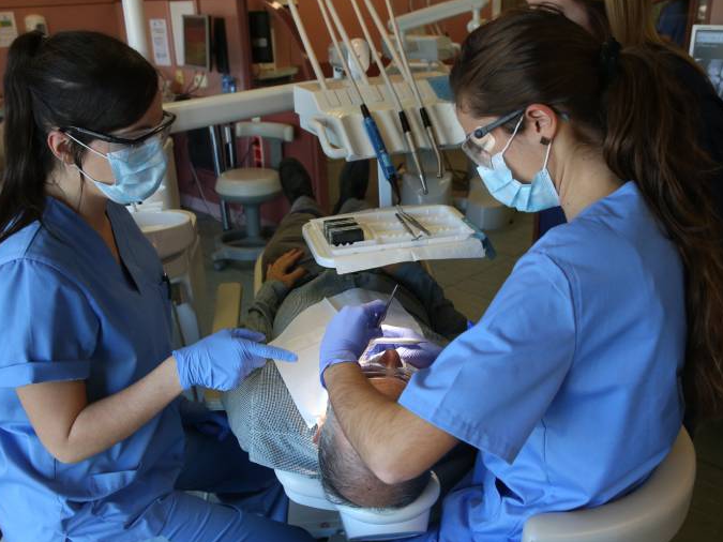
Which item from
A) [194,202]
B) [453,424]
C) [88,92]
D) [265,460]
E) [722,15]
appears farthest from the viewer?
[194,202]

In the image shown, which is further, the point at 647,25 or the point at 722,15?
the point at 722,15

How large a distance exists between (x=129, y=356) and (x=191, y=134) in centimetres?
349

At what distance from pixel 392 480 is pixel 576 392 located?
240mm

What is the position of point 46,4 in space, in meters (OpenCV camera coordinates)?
(-1.98, -1.67, 4.42)

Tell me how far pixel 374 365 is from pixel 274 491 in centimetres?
48

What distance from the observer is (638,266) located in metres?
0.78

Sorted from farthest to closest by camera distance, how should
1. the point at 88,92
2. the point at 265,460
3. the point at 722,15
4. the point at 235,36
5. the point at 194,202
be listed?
the point at 194,202
the point at 235,36
the point at 722,15
the point at 265,460
the point at 88,92

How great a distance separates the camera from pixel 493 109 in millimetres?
890

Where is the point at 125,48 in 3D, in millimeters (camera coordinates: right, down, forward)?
(-356, -336, 1058)

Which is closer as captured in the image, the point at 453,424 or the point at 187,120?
the point at 453,424

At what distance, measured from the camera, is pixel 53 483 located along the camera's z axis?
3.46 ft

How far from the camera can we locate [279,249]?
2.06 meters

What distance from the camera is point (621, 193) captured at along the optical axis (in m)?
0.84

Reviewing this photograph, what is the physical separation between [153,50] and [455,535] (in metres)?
3.97

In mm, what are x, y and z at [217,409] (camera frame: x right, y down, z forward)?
(-299, 290, 1451)

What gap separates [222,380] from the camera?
112cm

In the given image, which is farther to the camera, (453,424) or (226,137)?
(226,137)

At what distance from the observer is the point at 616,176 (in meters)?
0.87

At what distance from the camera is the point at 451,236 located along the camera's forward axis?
1282 millimetres

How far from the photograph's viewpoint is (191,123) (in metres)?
1.36

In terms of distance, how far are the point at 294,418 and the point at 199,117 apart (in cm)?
62

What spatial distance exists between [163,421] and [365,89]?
2.32ft
